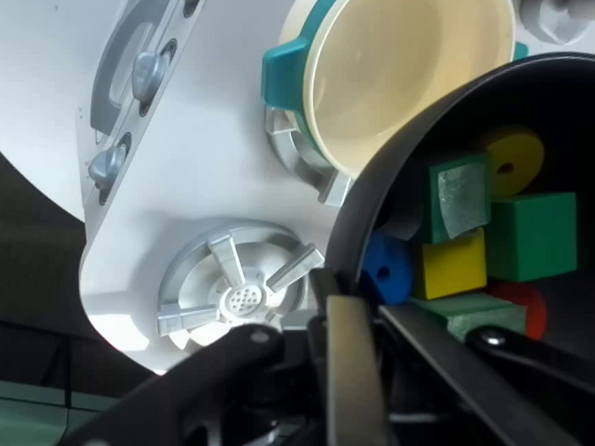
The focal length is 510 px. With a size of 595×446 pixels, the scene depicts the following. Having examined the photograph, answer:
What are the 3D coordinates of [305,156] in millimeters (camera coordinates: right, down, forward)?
(5, -47, 365)

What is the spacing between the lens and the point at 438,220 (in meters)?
0.20

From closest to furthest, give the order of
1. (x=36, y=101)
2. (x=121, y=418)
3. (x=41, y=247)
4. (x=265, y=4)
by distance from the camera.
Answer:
(x=121, y=418) → (x=265, y=4) → (x=36, y=101) → (x=41, y=247)

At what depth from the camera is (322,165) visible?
37.2 cm

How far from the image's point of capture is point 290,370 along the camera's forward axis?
0.388ft

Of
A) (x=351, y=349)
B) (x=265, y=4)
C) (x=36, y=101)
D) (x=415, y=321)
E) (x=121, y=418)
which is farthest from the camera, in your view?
(x=36, y=101)

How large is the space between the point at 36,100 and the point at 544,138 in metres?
0.67

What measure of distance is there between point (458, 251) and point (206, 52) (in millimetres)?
193

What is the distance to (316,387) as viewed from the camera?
0.10 meters

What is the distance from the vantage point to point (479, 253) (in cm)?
22.4

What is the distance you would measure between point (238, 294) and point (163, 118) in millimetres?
149

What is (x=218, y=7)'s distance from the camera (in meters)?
0.30

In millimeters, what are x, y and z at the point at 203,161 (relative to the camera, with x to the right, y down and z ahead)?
(-64, -42, 343)

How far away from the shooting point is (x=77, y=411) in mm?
1425

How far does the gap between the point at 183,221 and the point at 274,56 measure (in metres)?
0.15

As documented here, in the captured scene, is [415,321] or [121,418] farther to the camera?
[415,321]

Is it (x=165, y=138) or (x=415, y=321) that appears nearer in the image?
(x=415, y=321)

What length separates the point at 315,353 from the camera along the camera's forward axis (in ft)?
0.37

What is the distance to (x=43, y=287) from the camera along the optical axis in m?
1.58

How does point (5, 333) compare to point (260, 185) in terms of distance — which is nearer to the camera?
point (260, 185)

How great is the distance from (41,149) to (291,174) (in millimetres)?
511

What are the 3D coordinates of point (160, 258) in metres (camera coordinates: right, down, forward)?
(-0.101, 0.026, 0.364)

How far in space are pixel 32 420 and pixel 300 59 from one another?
1.43m
